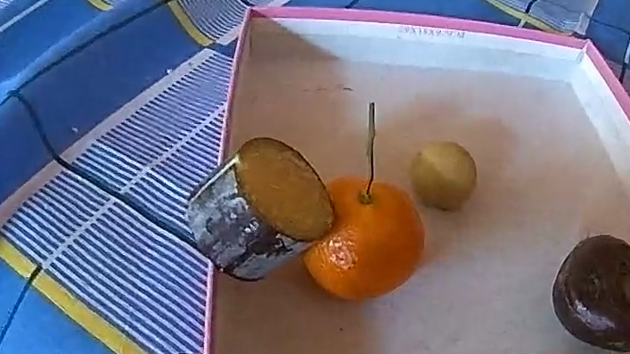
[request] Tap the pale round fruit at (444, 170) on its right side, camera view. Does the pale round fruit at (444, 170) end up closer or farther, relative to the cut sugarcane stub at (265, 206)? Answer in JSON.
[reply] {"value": "closer"}
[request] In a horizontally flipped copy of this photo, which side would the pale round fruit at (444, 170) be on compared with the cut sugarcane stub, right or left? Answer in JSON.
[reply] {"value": "left"}
